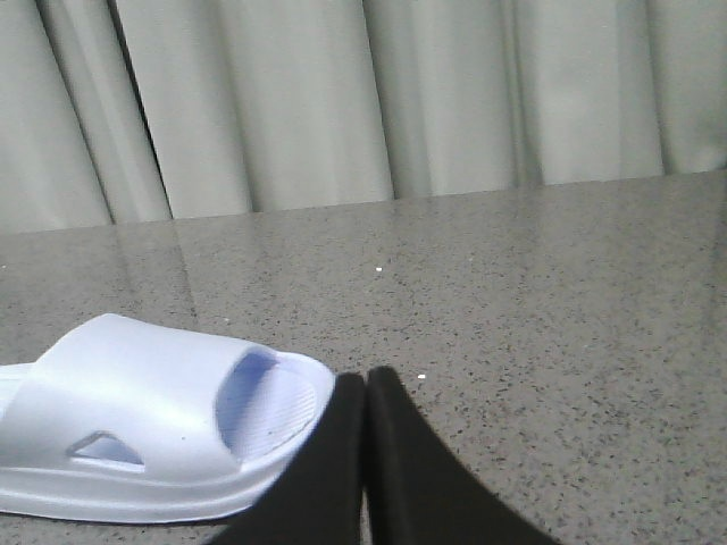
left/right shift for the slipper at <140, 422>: 8.9 centimetres to the left
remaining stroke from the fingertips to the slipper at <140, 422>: 8.6 centimetres
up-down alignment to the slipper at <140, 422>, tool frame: 6.6 centimetres down
